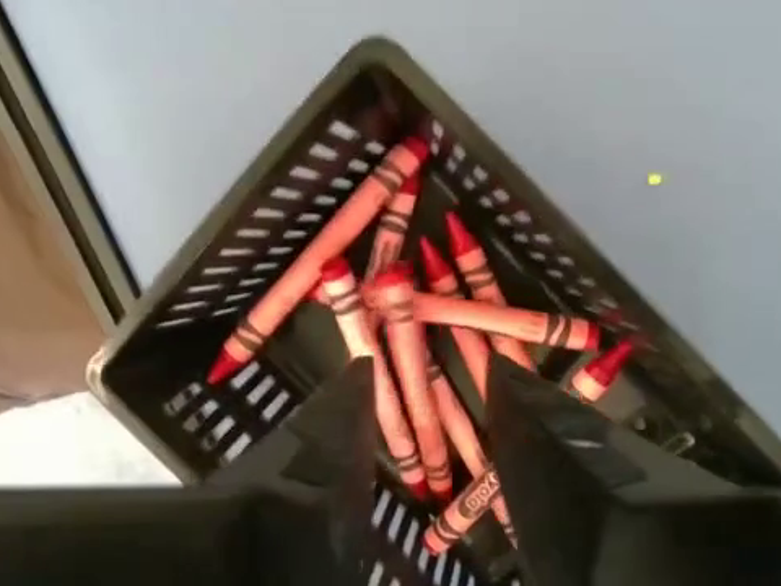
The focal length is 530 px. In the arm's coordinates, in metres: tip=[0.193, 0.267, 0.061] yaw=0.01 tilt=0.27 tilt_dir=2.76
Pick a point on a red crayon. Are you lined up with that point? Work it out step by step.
Red crayon: pixel (414, 376)
Going straight down, the gripper lands at: (461, 313)
Gap right in the image ≈ -0.013 m
Gap up in the image ≈ -0.020 m
Image right, in the arm's axes = (cos(yaw), sin(yaw)) = (cos(0.01), sin(0.01)) = (1.000, 0.010)
Image up, in the arm's axes = (-sin(yaw), cos(yaw)) = (-0.010, 1.000)
Move = gap right × image right + gap up × image up = -0.013 × (1.000, 0.010) + (-0.020) × (-0.010, 1.000) = (-0.013, -0.020) m
Goal = tip + move = (0.193, 0.267) + (-0.013, -0.020) = (0.180, 0.247) m
Distance to move = √((-0.013)² + (-0.020)²) = 0.024 m
Lined up (within 0.02 m)? 0.024 ≥ 0.02, so no
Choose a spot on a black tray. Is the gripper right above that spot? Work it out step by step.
Black tray: pixel (176, 352)
Going straight down, the gripper lands at: (461, 313)
Gap right in the image ≈ -0.075 m
Gap up in the image ≈ -0.008 m
Image right, in the arm's axes = (cos(yaw), sin(yaw)) = (cos(0.01), sin(0.01)) = (1.000, 0.010)
Image up, in the arm's axes = (-sin(yaw), cos(yaw)) = (-0.010, 1.000)
Move = gap right × image right + gap up × image up = -0.075 × (1.000, 0.010) + (-0.008) × (-0.010, 1.000) = (-0.075, -0.009) m
Goal = tip + move = (0.193, 0.267) + (-0.075, -0.009) = (0.118, 0.258) m
Distance to move = √((-0.075)² + (-0.009)²) = 0.076 m
Lined up (within 0.02 m)? 0.076 ≥ 0.02, so no
